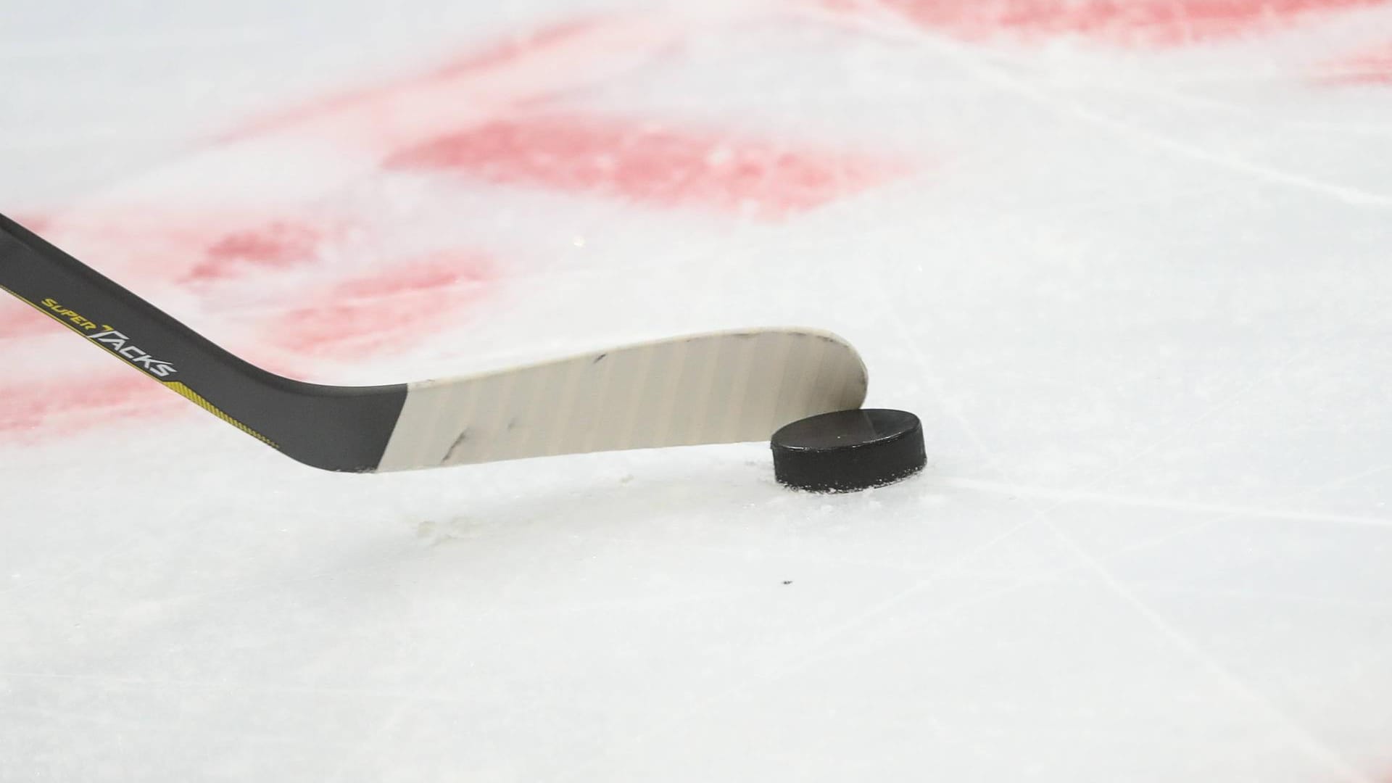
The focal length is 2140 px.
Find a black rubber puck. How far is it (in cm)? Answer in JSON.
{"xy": [848, 450], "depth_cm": 108.5}
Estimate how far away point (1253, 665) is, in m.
0.91
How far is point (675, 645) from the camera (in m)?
0.97
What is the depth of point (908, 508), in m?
1.07
